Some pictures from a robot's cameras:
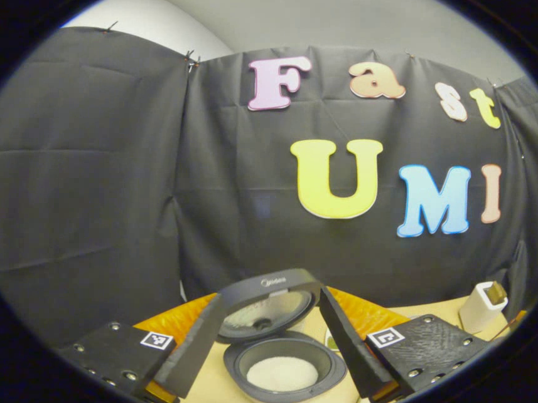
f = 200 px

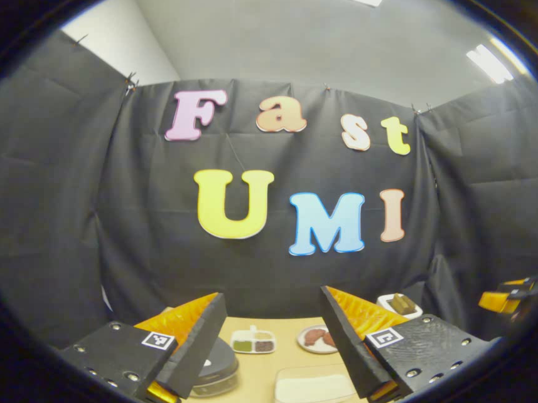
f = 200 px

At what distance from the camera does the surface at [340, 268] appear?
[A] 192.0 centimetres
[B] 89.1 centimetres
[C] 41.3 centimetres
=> [B]
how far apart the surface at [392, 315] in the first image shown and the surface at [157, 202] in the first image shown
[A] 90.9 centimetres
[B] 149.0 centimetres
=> [A]
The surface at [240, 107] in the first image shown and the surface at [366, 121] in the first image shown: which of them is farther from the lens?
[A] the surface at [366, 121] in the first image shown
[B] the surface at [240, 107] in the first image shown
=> [B]
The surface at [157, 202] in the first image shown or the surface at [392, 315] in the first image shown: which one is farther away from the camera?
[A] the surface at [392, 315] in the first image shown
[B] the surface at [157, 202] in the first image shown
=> [B]
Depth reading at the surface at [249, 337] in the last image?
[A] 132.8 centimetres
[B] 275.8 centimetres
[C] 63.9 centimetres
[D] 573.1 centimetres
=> [C]
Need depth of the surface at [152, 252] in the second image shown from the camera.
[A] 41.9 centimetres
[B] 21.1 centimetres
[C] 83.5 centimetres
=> [C]
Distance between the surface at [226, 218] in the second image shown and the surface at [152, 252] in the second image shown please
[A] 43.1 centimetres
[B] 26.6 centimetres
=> [A]
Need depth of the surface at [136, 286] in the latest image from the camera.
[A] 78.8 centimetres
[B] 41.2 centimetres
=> [A]
